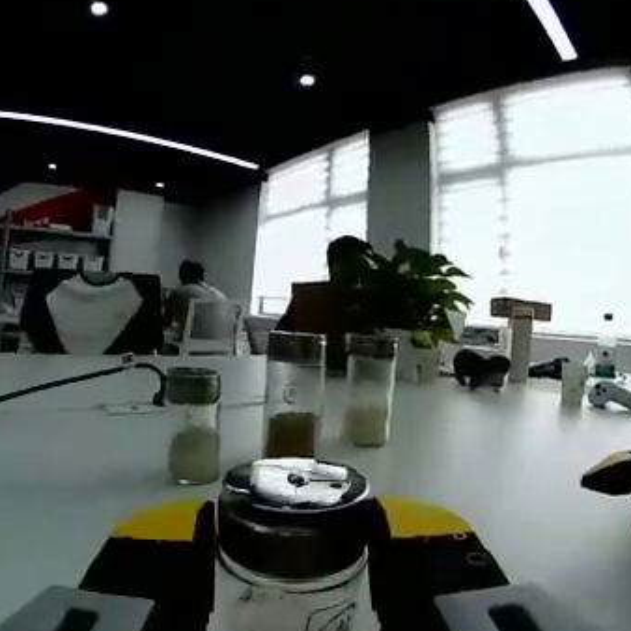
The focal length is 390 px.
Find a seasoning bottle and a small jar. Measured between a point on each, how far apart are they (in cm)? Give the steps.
Seasoning bottle: pixel (292, 518), depth ≈ 9.2 cm
Small jar: pixel (295, 353), depth ≈ 34.3 cm
Offset in the image plane ≈ 2.6 cm
Depth offset = 34.3 - 9.2 = 25.1 cm
Total distance = √(offset in the image plane² + depth offset²) = √(2.6² + 25.1²) = 25.2 cm
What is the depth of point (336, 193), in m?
3.560
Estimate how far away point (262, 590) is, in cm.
9.2
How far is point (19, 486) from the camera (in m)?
0.220
